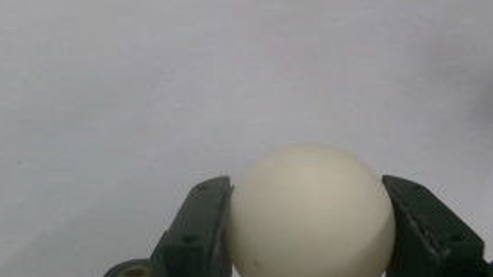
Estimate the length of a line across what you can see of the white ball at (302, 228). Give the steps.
Actual span ≈ 3.4 cm
Opposite edges: (227, 228), (393, 228)
Apparent span = 393 - 227 = 166 px
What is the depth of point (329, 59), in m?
0.258
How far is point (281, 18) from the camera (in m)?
0.267
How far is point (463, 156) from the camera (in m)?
0.243
